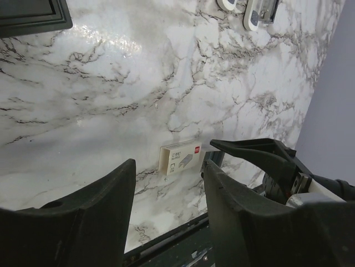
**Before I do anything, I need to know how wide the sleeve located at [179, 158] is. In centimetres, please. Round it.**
3 centimetres

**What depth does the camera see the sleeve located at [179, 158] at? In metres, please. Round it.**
0.24 metres

